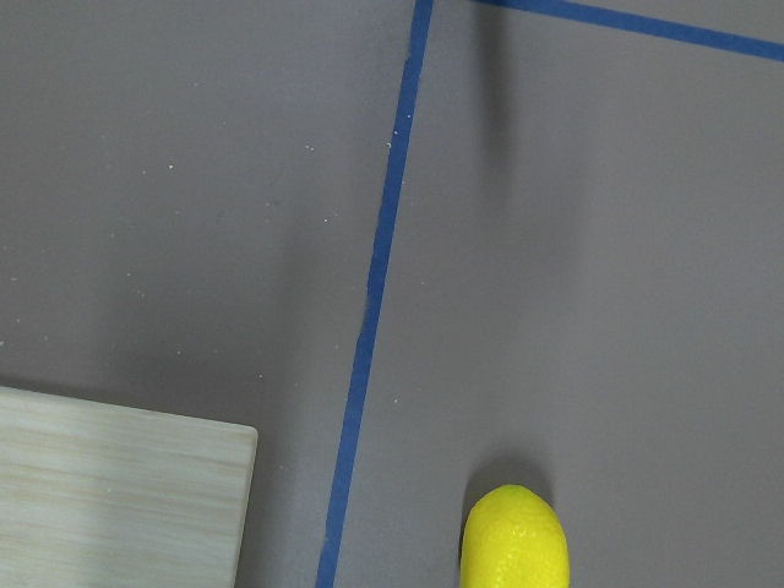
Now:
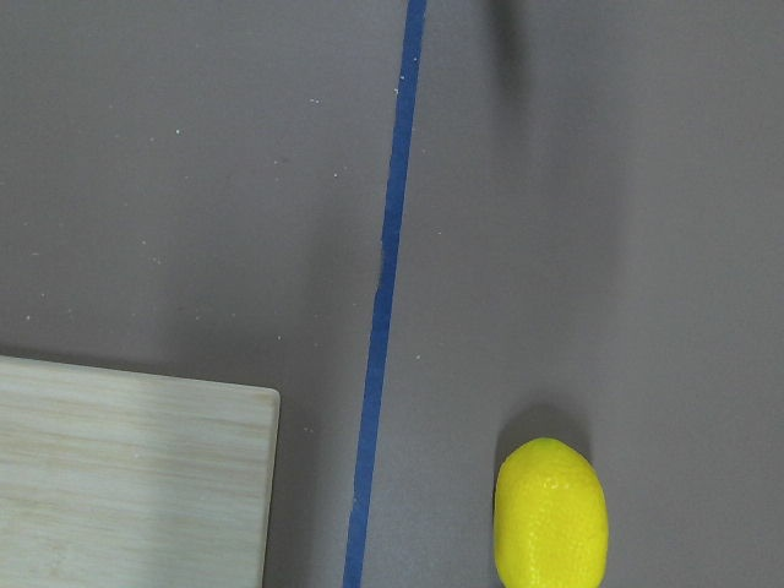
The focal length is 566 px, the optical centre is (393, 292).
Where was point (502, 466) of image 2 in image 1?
[472, 510]
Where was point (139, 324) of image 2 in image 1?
[118, 355]
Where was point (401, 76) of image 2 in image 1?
[394, 131]
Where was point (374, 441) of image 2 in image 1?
[348, 481]
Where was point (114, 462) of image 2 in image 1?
[85, 496]
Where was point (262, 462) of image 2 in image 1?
[238, 500]
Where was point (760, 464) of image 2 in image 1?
[705, 514]
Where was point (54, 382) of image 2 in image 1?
[27, 412]
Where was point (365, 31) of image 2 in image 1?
[363, 85]
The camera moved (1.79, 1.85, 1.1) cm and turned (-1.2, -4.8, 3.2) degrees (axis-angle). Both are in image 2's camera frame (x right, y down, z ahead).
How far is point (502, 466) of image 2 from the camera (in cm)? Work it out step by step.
In image 1: (472, 510)
Lens distortion: small
With the camera's turn undone = (472, 510) rotated by (1.2, 4.8, -3.2) degrees = (532, 494)
Disparity in x = 532 − 502 = 30 px
Pixels from centre = 532 − 393 = 139 px
Depth = (focal length × move right − pixels from centre × move ahead) ÷ disparity = (566 × 1.79 − 139 × 1.1) ÷ 30 = (1013.14 − 152.9) ÷ 30 = 860.24 ÷ 30 = 28.7 cm
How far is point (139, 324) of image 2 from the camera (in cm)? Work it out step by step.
In image 1: (118, 355)
Lens distortion: small
With the camera's turn undone = (118, 355) rotated by (1.2, 4.8, -3.2) degrees = (178, 354)
Disparity in x = 178 − 139 = 39 px
Pixels from centre = 178 − 393 = -215 px
Depth = (focal length × move right − pixels from centre × move ahead) ÷ disparity = (566 × 1.79 − (-215) × 1.1) ÷ 39 = (1013.14 − (-236.5)) ÷ 39 = 1249.64 ÷ 39 = 32.0 cm
